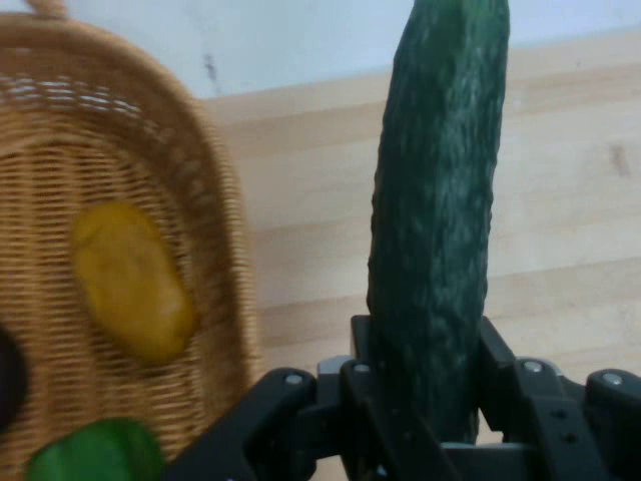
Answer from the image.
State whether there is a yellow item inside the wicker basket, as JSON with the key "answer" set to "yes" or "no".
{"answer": "yes"}

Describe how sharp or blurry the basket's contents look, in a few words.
Blurry and out of focus

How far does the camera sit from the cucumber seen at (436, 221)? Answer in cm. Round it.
15 centimeters

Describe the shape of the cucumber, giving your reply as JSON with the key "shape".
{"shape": "long and cylindrical"}

